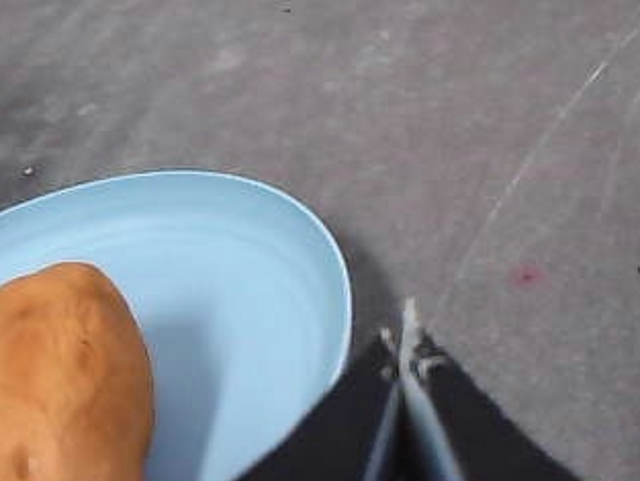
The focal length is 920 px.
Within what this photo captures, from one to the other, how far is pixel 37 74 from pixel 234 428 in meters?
0.318

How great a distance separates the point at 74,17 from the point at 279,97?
0.211 m

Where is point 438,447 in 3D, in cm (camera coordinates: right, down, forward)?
(1.2, 2.1, 9.5)

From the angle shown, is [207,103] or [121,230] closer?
[121,230]

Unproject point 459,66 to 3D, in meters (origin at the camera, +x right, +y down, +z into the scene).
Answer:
(0.064, -0.080, 0.418)

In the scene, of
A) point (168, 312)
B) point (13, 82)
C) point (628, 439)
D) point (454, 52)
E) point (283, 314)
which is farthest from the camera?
point (13, 82)

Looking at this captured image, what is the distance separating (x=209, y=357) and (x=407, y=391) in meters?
0.206

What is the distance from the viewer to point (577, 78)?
1.260ft

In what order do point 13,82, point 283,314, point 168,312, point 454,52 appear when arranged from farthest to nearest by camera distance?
point 13,82 → point 454,52 → point 168,312 → point 283,314

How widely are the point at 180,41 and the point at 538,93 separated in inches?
8.77

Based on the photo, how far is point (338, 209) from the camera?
1.182 ft

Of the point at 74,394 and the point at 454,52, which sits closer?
the point at 74,394

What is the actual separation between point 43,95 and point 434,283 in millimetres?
287

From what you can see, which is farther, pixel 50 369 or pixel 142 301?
pixel 142 301

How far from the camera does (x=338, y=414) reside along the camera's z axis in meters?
0.103

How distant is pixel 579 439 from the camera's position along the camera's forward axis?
25.0cm

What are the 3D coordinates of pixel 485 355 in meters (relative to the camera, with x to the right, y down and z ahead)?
(0.051, 0.035, 0.282)

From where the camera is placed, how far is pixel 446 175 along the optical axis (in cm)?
35.7

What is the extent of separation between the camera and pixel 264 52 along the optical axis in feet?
1.582

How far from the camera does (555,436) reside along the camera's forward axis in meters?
0.253

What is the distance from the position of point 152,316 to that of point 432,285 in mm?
100

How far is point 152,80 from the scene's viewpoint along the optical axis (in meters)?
0.490

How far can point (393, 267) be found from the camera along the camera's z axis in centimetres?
32.5
